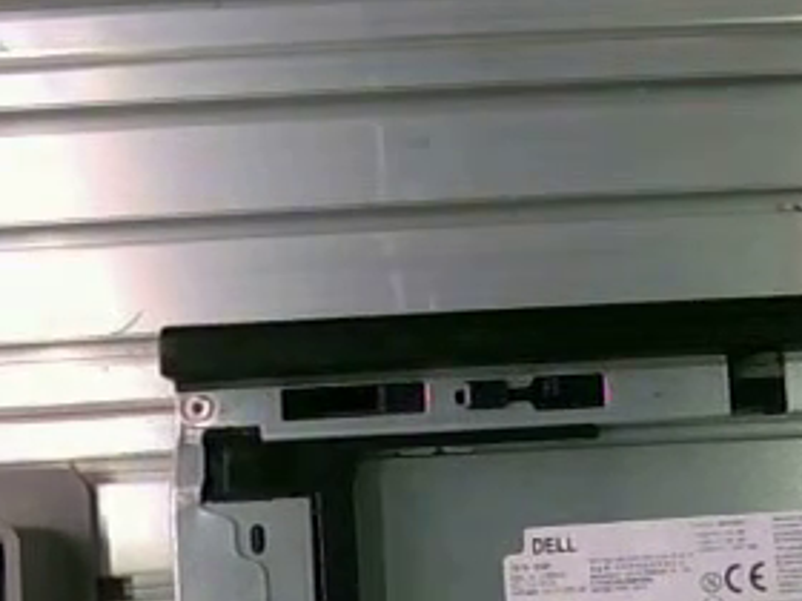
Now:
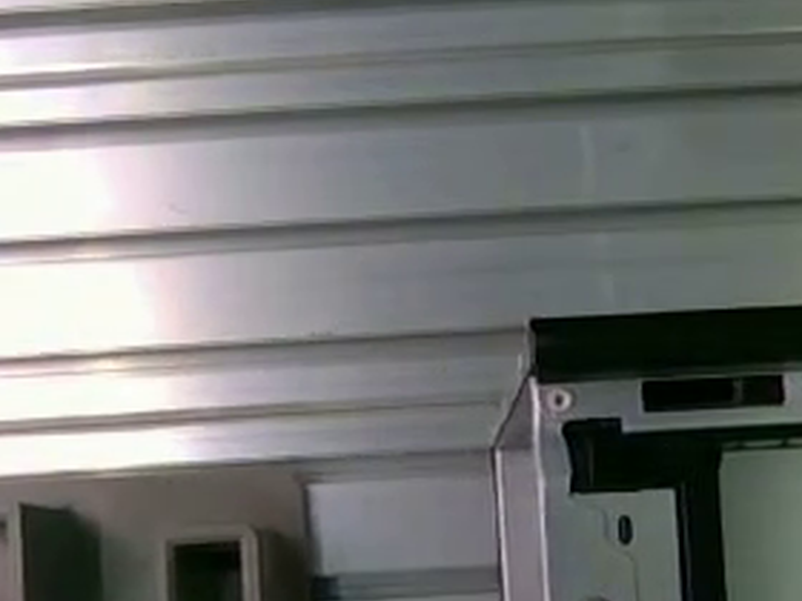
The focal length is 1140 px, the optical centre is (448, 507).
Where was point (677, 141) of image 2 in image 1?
[472, 139]
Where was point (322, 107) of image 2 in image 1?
[114, 103]
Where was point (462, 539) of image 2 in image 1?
hidden
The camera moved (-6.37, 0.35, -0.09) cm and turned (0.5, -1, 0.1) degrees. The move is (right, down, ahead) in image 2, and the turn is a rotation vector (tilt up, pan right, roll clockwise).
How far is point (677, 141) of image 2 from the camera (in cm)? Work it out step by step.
Match in image 1: (472, 139)
Lens distortion: small
With the camera's turn undone = (472, 139) rotated by (-0.5, 1, -0.1) degrees = (491, 150)
Parallax in x = 491 - 677 = -186 px
Pixels from centre = 491 - 448 = 43 px
Depth = (focal length * move right - pixels from centre * move ahead) / parallax = (1140 * (-6.37) - 43 * (-0.09)) / (-186) = (-7261.8 - (-3.87)) / (-186) = -7257.93 / (-186) = 39.0 cm
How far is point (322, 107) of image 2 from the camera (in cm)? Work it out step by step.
Match in image 1: (114, 103)
Lens distortion: small
With the camera's turn undone = (114, 103) rotated by (-0.5, 1, -0.1) degrees = (136, 117)
Parallax in x = 136 - 322 = -186 px
Pixels from centre = 136 - 448 = -312 px
Depth = (focal length * move right - pixels from centre * move ahead) / parallax = (1140 * (-6.37) - (-312) * (-0.09)) / (-186) = (-7261.8 - 28.08) / (-186) = -7289.88 / (-186) = 39.2 cm
